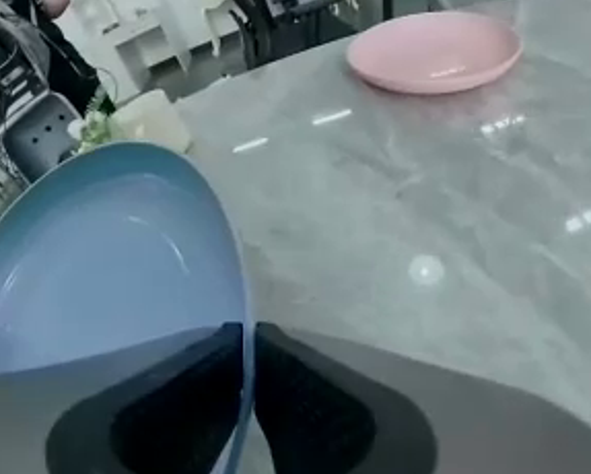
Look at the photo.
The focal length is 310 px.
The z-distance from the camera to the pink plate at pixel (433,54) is 16.2 inches.
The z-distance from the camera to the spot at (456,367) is 7.6 inches.
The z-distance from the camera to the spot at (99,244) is 6.6 inches.
